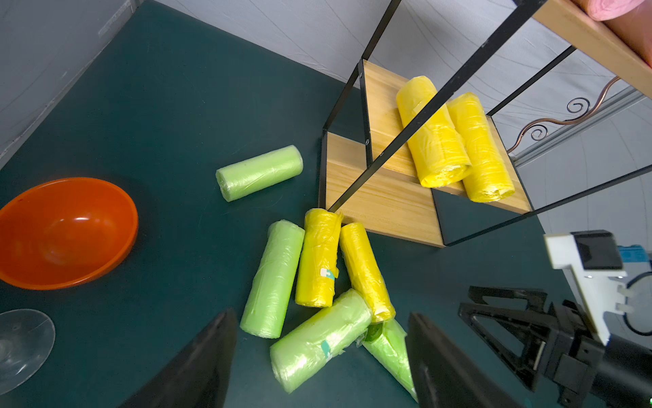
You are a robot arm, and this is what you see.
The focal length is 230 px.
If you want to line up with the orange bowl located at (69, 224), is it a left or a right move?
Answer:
left
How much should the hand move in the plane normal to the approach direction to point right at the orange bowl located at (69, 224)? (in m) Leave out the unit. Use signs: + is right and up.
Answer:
(-0.288, -0.054)
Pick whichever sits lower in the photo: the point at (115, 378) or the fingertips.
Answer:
the point at (115, 378)
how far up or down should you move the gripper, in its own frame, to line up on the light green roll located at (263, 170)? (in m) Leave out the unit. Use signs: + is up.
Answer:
-0.040
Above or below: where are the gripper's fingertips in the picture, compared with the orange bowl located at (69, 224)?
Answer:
below
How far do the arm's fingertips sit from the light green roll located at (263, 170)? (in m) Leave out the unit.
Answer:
0.298
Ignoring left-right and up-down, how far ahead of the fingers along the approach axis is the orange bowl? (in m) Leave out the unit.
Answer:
0.156
